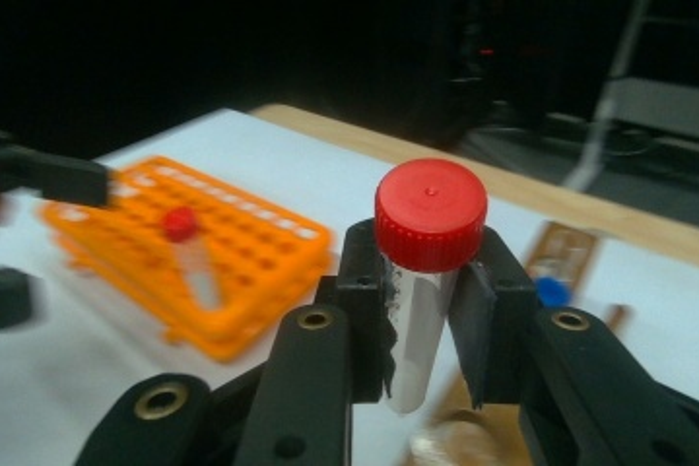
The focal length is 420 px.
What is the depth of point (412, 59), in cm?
151.6
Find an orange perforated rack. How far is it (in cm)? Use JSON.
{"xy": [266, 245], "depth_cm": 32.2}
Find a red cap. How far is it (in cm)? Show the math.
Location: (432, 199)
Opposite edges: (431, 160), (431, 270)
Span in the image = 270 − 160 = 110 px
Actual span ≈ 2.2 cm
Distance = focal length × actual span ÷ span in the image = 420 × 2.2 ÷ 110 = 8.4 cm
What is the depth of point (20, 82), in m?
0.890
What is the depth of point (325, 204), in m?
0.447
